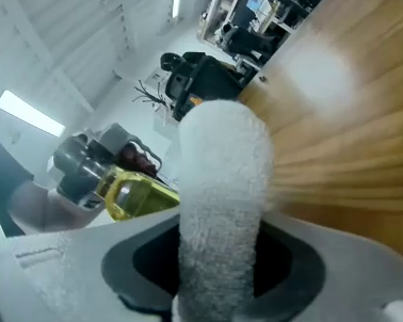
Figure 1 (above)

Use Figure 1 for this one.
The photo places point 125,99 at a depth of 287 cm.
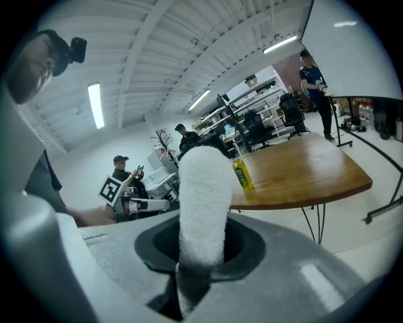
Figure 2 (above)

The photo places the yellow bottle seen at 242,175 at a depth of 38 cm.
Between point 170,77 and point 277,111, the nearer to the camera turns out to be point 170,77.
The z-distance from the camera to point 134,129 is 260 cm.
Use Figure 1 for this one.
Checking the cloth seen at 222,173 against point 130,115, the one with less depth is the cloth seen at 222,173.
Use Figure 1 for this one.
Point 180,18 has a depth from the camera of 322 cm.
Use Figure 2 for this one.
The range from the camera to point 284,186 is 30 cm.
